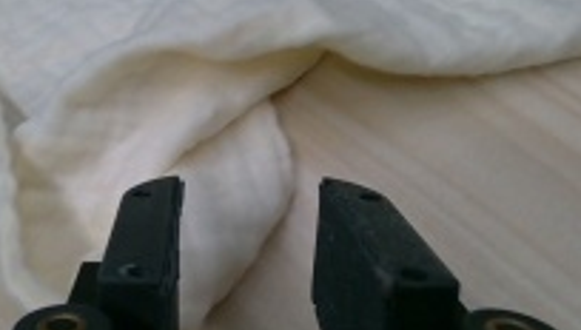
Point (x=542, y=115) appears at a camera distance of 0.170 m.
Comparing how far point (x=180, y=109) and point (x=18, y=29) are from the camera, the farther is point (x=18, y=29).
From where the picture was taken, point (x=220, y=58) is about 0.160 m away.
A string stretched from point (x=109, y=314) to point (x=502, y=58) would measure 0.139 m.
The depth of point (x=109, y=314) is 0.069 m.
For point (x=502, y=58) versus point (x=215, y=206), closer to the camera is point (x=215, y=206).
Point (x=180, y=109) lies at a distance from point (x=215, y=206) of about 0.028 m.
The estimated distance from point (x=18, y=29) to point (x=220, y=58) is 0.077 m.
